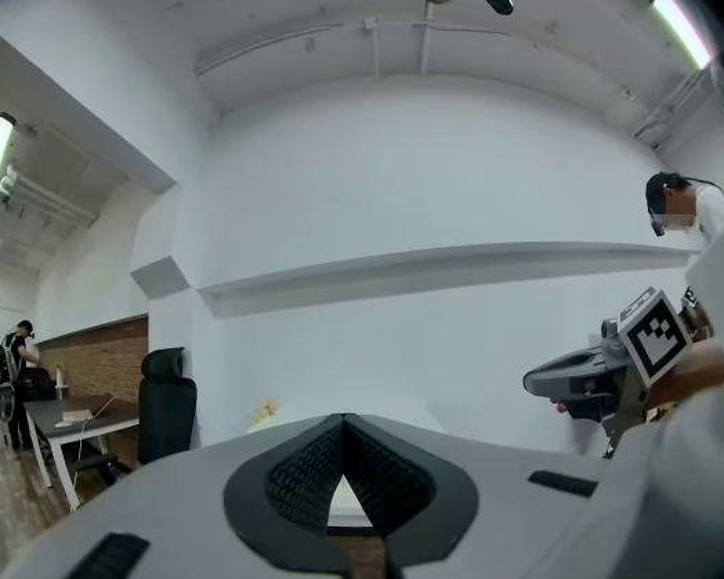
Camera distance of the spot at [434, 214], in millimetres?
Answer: 943
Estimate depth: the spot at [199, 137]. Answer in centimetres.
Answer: 109.2
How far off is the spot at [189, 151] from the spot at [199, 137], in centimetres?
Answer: 20.5
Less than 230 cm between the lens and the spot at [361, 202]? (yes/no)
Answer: Yes
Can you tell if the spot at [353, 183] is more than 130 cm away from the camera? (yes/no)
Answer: No
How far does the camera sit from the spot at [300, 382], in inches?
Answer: 37.1
